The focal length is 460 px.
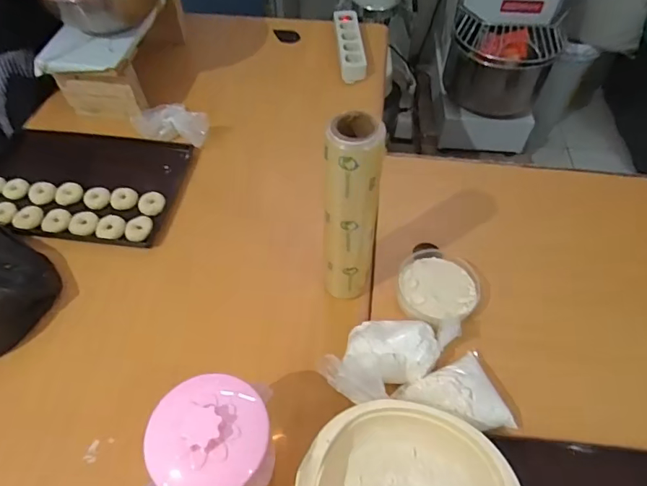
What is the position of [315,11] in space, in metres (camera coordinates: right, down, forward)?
(-0.038, -1.068, 2.132)

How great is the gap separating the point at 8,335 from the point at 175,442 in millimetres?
381

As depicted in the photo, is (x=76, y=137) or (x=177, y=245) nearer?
(x=177, y=245)

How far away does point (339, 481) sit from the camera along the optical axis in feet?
1.800

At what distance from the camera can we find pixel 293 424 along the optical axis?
1.947ft

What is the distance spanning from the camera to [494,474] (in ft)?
1.699

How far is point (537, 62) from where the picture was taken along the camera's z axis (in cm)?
152.2

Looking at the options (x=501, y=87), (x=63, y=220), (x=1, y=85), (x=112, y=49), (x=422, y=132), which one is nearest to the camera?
(x=63, y=220)

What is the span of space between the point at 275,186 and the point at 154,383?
395 millimetres

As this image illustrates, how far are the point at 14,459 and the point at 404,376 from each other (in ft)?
1.650

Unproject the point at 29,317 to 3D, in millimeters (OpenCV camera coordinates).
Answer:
(-436, 111, 683)

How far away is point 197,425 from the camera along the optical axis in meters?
0.440

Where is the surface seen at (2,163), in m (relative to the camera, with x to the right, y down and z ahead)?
(-0.635, -0.158, 0.909)

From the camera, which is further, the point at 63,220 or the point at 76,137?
the point at 76,137

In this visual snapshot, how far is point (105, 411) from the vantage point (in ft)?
2.030

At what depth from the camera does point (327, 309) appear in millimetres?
700

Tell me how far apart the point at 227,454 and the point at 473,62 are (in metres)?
1.532

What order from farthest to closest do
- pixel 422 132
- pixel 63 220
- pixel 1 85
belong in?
pixel 422 132 > pixel 1 85 > pixel 63 220

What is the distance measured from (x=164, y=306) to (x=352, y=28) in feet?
2.563

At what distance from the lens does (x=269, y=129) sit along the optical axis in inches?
36.39

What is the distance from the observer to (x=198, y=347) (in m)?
0.686

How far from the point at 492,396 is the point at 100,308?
572 millimetres

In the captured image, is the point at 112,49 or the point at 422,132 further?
the point at 422,132
